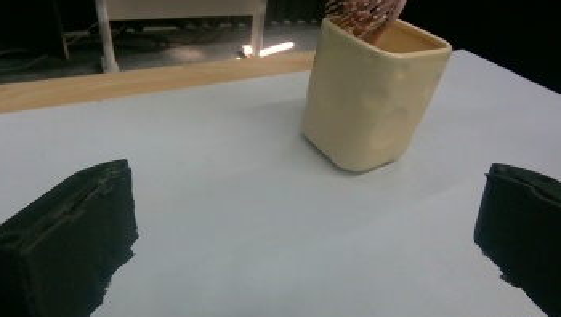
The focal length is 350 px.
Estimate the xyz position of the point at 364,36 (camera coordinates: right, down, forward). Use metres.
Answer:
(0.064, -0.093, 0.267)

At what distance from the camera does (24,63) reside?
5.119 feet

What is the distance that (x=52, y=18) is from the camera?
1333mm

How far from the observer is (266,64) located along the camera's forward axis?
50.4 centimetres

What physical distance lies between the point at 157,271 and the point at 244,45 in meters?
1.96

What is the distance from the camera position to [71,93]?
0.38m

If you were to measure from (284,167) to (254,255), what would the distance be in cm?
9.5

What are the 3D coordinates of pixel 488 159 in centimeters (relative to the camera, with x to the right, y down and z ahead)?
(21.2, 0.1, 35.9)

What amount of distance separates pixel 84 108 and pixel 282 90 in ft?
0.69

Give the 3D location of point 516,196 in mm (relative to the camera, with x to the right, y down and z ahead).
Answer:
(53, 8, 78)

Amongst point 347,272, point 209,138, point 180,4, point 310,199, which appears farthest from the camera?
point 180,4

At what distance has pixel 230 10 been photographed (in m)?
1.71

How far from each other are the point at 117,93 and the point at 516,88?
54.5 cm

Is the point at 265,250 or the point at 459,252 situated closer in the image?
the point at 265,250

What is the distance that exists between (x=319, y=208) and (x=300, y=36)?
2.19 metres

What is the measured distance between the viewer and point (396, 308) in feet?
0.70

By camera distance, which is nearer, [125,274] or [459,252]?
[125,274]

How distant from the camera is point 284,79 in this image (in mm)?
435

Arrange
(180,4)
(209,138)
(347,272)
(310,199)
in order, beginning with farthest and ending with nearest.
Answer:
1. (180,4)
2. (209,138)
3. (310,199)
4. (347,272)

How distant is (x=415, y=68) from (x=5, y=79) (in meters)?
1.75

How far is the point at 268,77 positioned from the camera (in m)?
0.43

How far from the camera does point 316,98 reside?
0.30 meters

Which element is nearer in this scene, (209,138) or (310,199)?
(310,199)
